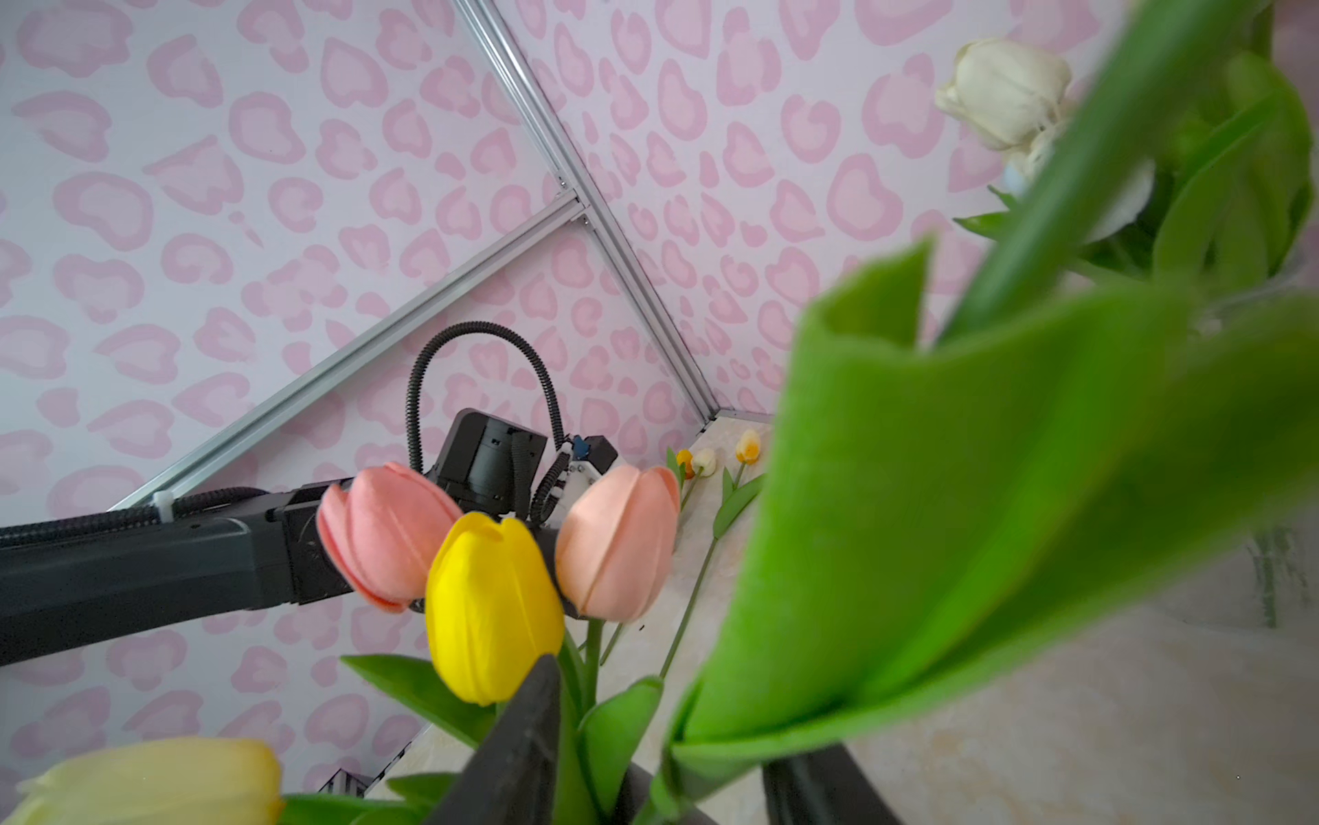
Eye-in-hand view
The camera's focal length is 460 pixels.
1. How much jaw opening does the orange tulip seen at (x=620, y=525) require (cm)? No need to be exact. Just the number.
3
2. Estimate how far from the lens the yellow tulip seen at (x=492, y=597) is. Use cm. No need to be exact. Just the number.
11
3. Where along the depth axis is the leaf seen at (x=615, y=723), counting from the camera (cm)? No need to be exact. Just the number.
13
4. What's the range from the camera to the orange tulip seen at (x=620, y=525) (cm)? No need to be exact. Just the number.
13
